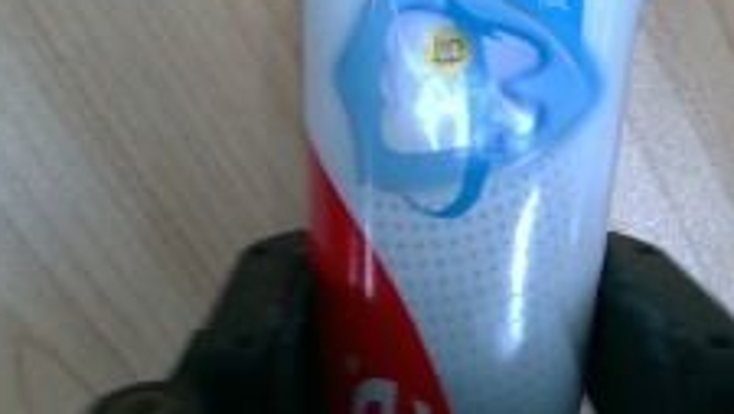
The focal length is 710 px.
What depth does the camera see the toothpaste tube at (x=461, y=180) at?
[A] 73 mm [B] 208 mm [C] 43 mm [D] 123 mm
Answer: A
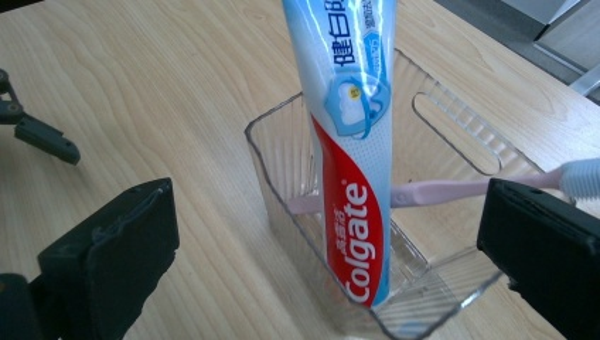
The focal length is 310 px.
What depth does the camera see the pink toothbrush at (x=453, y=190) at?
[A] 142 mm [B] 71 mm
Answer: A
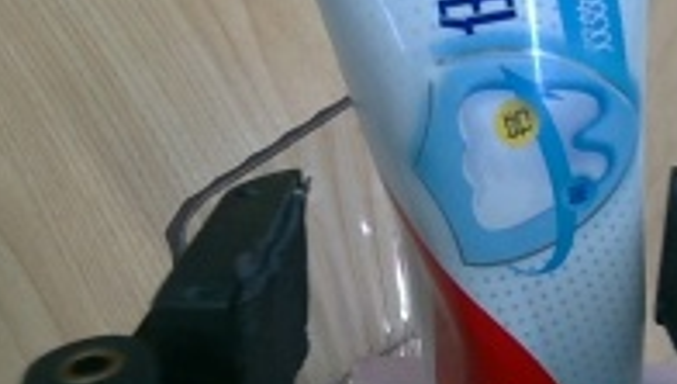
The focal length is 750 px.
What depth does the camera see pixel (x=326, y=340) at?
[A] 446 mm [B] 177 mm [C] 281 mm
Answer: B
